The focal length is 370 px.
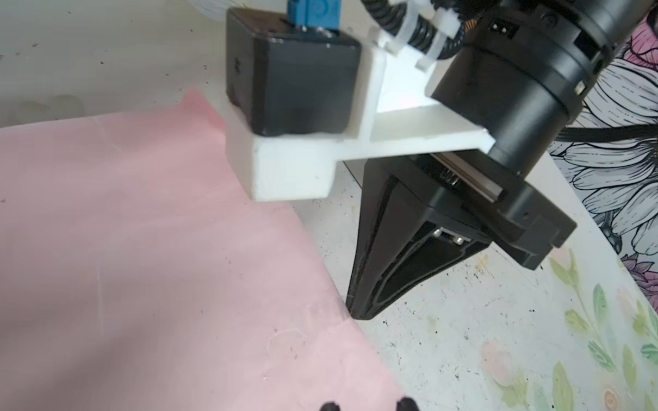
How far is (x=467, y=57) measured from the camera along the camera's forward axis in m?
0.150

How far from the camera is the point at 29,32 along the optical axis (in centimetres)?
27.1

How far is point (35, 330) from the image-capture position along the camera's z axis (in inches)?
5.56

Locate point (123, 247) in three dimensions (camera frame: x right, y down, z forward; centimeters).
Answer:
(-8.4, 1.7, 16.2)

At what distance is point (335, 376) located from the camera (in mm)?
176

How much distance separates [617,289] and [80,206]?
1.881ft

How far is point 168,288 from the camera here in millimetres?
164

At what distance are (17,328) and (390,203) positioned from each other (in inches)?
5.59

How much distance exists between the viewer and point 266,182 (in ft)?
0.365

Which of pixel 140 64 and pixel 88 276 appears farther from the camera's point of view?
pixel 140 64

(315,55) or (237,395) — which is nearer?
(315,55)

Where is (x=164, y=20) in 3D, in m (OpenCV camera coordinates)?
(-0.131, -0.140, 0.319)

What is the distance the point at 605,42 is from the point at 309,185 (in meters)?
0.125

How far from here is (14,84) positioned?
254 millimetres

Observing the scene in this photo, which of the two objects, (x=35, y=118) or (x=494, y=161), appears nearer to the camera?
(x=494, y=161)

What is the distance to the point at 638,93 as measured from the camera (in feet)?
1.512

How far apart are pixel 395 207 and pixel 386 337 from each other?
0.158m
